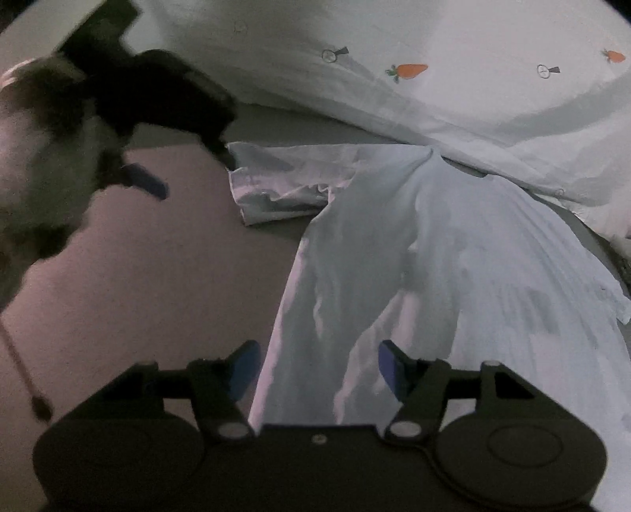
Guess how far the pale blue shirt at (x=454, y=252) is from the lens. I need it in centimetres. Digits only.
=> 30.1
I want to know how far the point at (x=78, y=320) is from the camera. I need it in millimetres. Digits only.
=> 168
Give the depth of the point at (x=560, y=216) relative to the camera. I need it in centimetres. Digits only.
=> 50.2
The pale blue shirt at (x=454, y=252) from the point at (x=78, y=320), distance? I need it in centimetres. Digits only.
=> 36.6
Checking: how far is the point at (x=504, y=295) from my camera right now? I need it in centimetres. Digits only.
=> 27.2
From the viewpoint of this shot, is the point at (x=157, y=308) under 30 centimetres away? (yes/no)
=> Yes.
